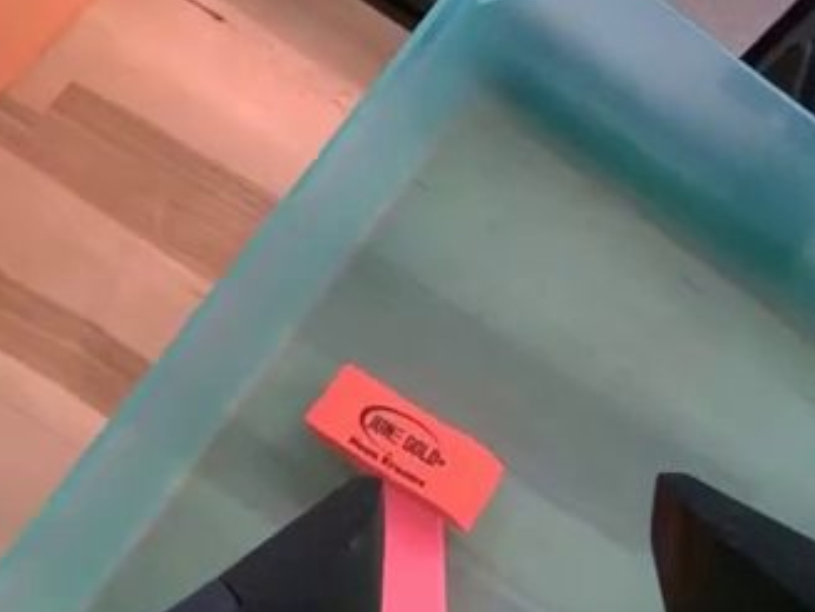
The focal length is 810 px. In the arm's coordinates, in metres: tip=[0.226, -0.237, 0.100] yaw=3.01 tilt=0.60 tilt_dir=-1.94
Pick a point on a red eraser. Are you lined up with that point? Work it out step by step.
Red eraser: pixel (383, 431)
Spot straight below the gripper: (429, 527)
Gap right in the image ≈ -0.013 m
Gap up in the image ≈ 0.023 m
Image right, in the arm's axes = (cos(yaw), sin(yaw)) = (cos(3.01), sin(3.01)) = (-0.991, 0.131)
Image up, in the arm's axes = (-sin(yaw), cos(yaw)) = (-0.131, -0.991)
Move = gap right × image right + gap up × image up = -0.013 × (-0.991, 0.131) + 0.023 × (-0.131, -0.991) = (0.010, -0.024) m
Target = tip + move = (0.226, -0.237) + (0.010, -0.024) = (0.236, -0.261) m
Distance to move = √(0.010² + (-0.024)²) = 0.026 m
Lined up (within 0.02 m)? 0.026 ≥ 0.02, so no
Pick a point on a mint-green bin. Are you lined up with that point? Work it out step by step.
Mint-green bin: pixel (582, 240)
Spot straight below the gripper: (429, 527)
Gap right in the image ≈ 0.045 m
Gap up in the image ≈ 0.084 m
Image right, in the arm's axes = (cos(yaw), sin(yaw)) = (cos(3.01), sin(3.01)) = (-0.991, 0.131)
Image up, in the arm's axes = (-sin(yaw), cos(yaw)) = (-0.131, -0.991)
Move = gap right × image right + gap up × image up = 0.045 × (-0.991, 0.131) + 0.084 × (-0.131, -0.991) = (-0.056, -0.077) m
Target = tip + move = (0.226, -0.237) + (-0.056, -0.077) = (0.170, -0.314) m
Distance to move = √((-0.056)² + (-0.077)²) = 0.095 m
Lined up (within 0.02 m)? 0.095 ≥ 0.02, so no
